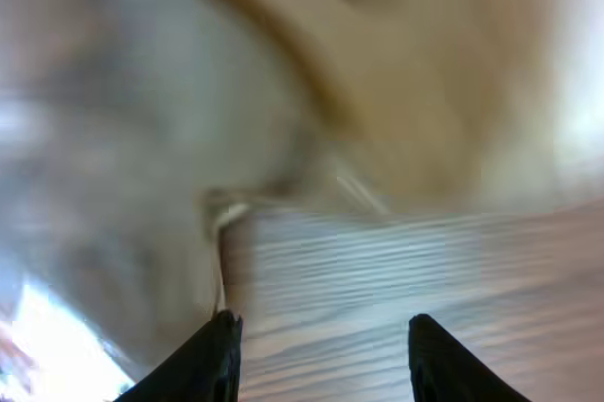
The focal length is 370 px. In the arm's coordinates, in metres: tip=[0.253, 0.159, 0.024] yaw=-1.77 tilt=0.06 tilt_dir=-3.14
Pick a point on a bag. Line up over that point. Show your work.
Bag: at (100, 199)
Spot straight below the gripper: (332, 253)
Error right in the picture: about -0.075 m
Error up in the picture: about 0.019 m
Picture right, in the arm's axes = (cos(yaw), sin(yaw)) = (cos(-1.77), sin(-1.77)) = (-0.198, -0.980)
Picture up, in the arm's axes = (-sin(yaw), cos(yaw)) = (0.980, -0.198)
Move = error right * picture right + error up * picture up = -0.075 * (-0.198, -0.980) + 0.019 * (0.980, -0.198) = (0.033, 0.070) m
Goal = tip + move = (0.253, 0.159) + (0.033, 0.070) = (0.286, 0.229) m
Distance to move = sqrt(0.033^2 + 0.070^2) = 0.077 m
Already lined up (within 0.02 m)? 0.077 >= 0.02, so no
